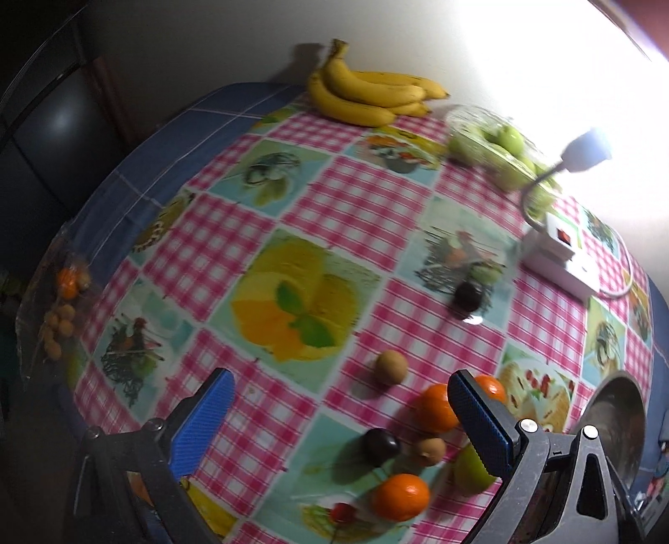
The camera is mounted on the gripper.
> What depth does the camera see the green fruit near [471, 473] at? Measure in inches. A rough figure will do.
I'd estimate 5in.
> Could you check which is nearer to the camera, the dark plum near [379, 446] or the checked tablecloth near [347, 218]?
The nearer one is the dark plum.
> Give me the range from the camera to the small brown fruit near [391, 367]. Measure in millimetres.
It's 169mm away.
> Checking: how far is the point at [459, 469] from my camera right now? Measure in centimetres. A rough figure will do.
It's about 14cm away.
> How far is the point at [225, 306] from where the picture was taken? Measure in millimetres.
209mm.
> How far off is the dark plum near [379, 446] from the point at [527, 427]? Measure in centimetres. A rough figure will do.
It's about 11cm.
